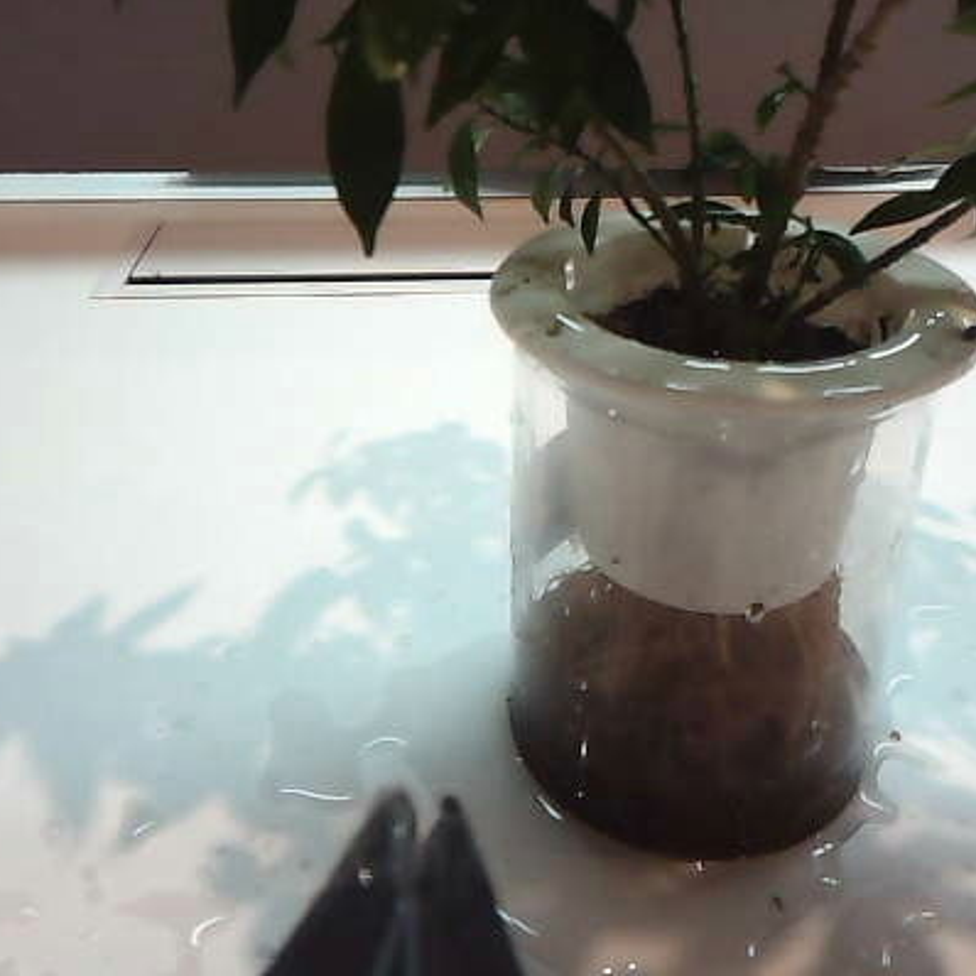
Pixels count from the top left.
Robot, how far are your fingertips from the pot located at 719,533?

About 16.1 cm

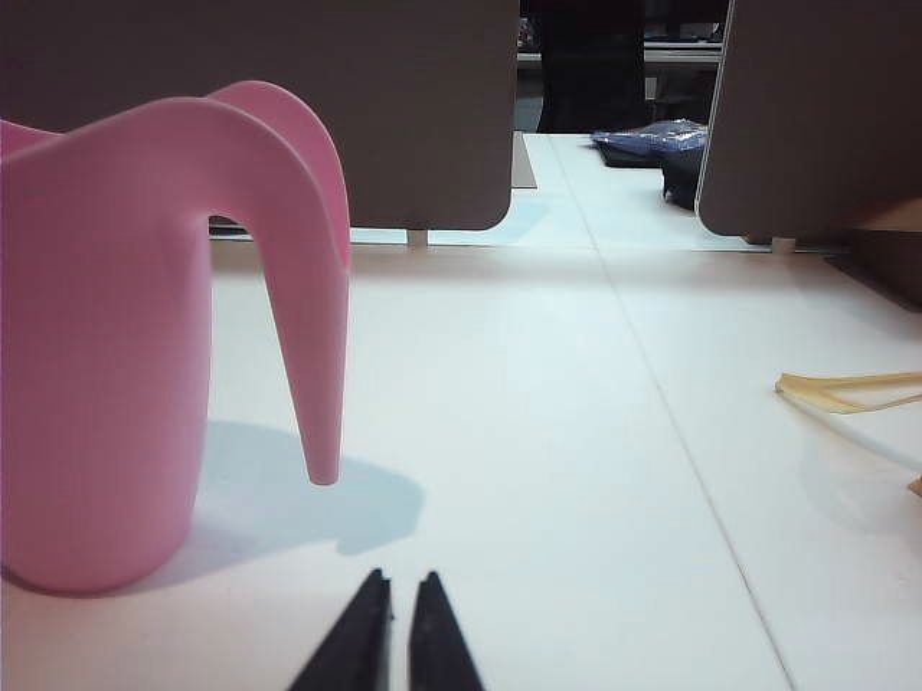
Robot, how far are your fingertips from the can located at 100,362?

About 19.9 cm

